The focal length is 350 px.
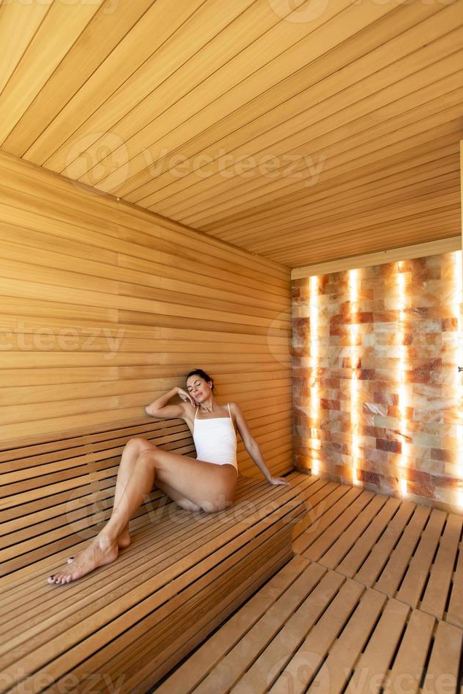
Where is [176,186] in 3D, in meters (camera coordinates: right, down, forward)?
(-0.33, -0.97, 2.09)

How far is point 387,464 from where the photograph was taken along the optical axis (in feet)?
10.8

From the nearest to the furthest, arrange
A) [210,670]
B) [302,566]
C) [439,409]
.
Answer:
[210,670] < [302,566] < [439,409]

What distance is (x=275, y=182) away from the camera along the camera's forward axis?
2055 millimetres

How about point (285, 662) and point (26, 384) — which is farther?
point (26, 384)

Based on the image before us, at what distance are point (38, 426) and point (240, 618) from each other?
4.71 ft

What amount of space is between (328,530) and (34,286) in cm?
259

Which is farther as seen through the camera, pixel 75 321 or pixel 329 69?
pixel 75 321

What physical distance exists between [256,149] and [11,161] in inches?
49.5

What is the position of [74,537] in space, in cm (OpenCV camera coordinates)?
(-82, 100, 182)

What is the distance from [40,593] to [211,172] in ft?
7.11

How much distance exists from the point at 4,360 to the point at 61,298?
453 mm

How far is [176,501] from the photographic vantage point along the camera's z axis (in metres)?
2.16

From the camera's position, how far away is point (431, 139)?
1.63 m

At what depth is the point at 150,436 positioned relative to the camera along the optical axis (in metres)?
2.32

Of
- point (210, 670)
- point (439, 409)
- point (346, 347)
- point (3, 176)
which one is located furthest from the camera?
point (346, 347)

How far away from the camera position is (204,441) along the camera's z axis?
240cm

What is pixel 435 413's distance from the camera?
3020 millimetres

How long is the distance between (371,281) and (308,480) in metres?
2.15

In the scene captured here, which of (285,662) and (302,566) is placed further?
(302,566)

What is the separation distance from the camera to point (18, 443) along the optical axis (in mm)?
1747

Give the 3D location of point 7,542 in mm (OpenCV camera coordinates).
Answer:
(-1036, 903, 1605)

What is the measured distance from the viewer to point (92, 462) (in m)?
1.98
